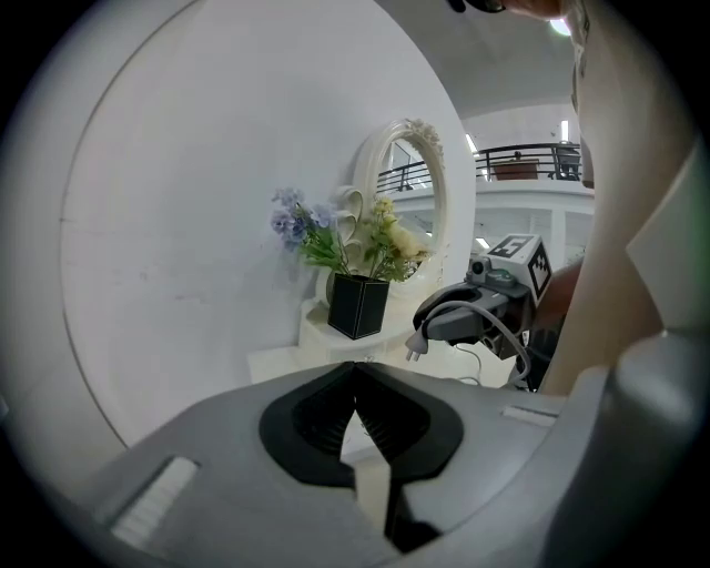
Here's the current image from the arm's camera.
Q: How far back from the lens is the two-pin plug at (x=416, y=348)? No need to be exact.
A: 7 inches
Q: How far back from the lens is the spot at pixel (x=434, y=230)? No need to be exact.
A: 29 inches
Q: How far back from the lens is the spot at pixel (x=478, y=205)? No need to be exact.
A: 95 inches
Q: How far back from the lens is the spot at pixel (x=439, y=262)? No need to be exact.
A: 29 inches
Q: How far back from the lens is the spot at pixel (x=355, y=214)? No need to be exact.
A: 16 inches
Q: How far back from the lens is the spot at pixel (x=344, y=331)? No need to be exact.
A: 13 inches
